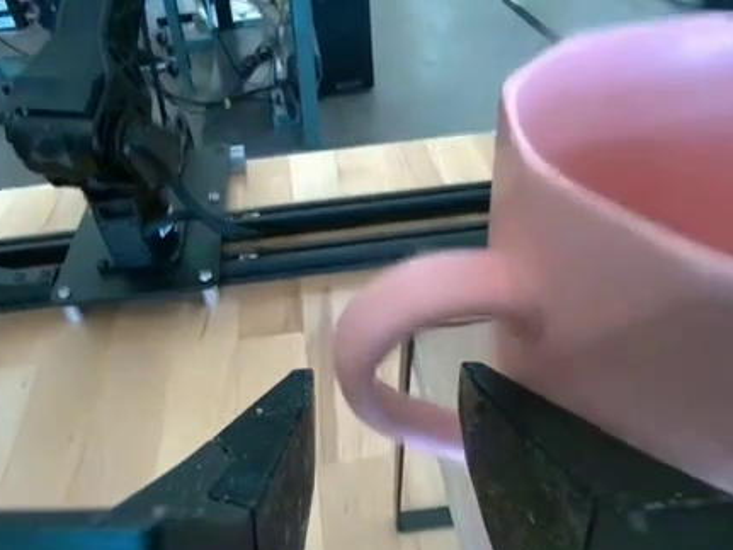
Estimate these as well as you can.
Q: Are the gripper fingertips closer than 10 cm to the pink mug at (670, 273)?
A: yes
